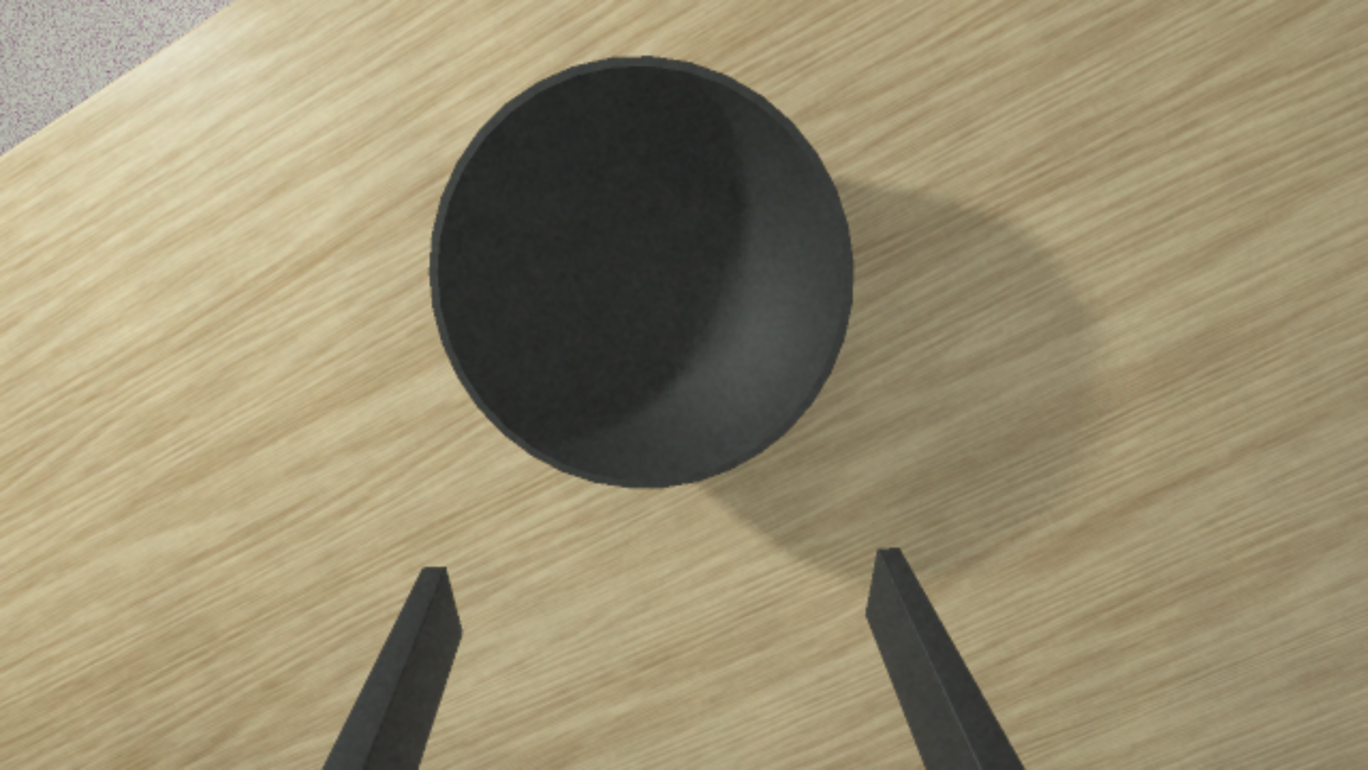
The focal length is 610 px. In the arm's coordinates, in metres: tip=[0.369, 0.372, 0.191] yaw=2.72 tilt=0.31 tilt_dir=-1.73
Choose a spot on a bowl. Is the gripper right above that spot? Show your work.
Bowl: at (642, 272)
Spot straight below the gripper: (682, 459)
Gap right in the picture ≈ -0.016 m
Gap up in the picture ≈ 0.070 m
Picture right, in the arm's axes = (cos(yaw), sin(yaw)) = (cos(2.72), sin(2.72)) = (-0.912, 0.409)
Picture up, in the arm's axes = (-sin(yaw), cos(yaw)) = (-0.409, -0.912)
Move = gap right · picture right + gap up · picture up = -0.016 · (-0.912, 0.409) + 0.070 · (-0.409, -0.912) = (-0.014, -0.070) m
Goal = tip + move = (0.369, 0.372) + (-0.014, -0.070) = (0.355, 0.302) m
Distance to move = √((-0.014)² + (-0.070)²) = 0.071 m
Lined up (within 0.02 m)? 0.071 ≥ 0.02, so no
